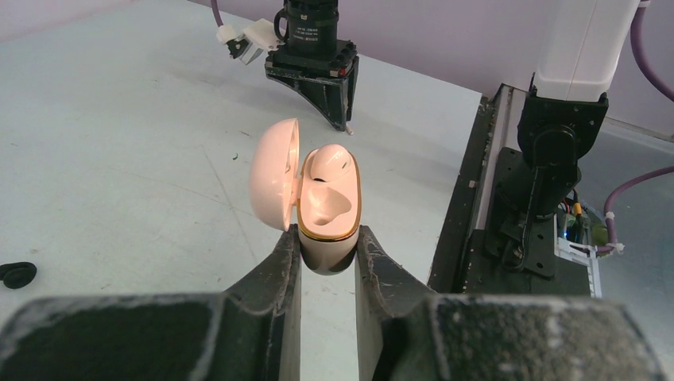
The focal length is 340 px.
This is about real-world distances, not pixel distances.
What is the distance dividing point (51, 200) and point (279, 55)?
0.912 feet

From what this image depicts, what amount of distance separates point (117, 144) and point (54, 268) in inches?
6.58

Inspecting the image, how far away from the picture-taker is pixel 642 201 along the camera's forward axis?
0.44 m

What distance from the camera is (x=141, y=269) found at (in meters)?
0.29

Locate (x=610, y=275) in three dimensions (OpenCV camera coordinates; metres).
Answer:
(0.280, 0.087, 0.350)

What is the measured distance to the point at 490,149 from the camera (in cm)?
48.9

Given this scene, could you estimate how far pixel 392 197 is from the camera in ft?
1.29

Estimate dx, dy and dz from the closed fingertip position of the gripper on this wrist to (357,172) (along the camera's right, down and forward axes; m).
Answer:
(0.010, -0.025, -0.014)

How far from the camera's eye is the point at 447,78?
0.66 m

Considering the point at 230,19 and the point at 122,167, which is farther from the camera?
the point at 230,19

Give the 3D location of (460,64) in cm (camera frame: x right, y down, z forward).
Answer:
(22.5, -23.5, 63.1)

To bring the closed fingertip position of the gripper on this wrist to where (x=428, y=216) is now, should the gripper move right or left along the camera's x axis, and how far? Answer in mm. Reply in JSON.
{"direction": "right", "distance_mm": 101}

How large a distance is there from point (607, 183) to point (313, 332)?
0.45 m

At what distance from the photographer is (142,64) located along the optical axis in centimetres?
52.5

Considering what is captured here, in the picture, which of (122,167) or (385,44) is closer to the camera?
(122,167)

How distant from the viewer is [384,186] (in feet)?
1.32

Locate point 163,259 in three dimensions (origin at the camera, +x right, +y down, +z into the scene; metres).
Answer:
(-0.157, 0.061, 0.303)

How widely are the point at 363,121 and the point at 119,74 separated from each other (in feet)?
1.20

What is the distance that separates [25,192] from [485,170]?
1.707 ft

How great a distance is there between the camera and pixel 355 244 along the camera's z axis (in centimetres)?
12.3

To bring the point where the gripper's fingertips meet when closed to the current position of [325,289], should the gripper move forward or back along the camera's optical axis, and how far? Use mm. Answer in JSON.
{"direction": "forward", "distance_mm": 154}

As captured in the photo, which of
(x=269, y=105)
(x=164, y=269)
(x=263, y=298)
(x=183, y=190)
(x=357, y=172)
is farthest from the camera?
(x=269, y=105)

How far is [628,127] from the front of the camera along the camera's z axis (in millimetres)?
567

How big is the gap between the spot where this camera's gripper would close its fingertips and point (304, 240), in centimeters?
3.4

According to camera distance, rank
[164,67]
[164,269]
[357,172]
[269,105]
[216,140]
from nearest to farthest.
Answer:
[357,172] → [164,269] → [216,140] → [269,105] → [164,67]

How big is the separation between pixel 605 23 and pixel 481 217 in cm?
20.8

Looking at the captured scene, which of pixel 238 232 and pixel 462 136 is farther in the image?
pixel 462 136
